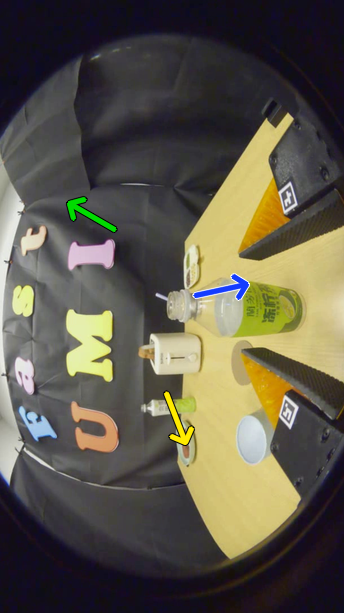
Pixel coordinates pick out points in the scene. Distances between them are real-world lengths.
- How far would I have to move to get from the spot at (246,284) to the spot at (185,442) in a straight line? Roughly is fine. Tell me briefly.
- Best guess: 74 centimetres.
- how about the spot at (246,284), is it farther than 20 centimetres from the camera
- No.
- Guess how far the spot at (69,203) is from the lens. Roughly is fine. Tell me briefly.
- That's 76 centimetres.
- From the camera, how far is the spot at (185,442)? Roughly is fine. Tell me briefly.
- The spot at (185,442) sits about 60 centimetres away.
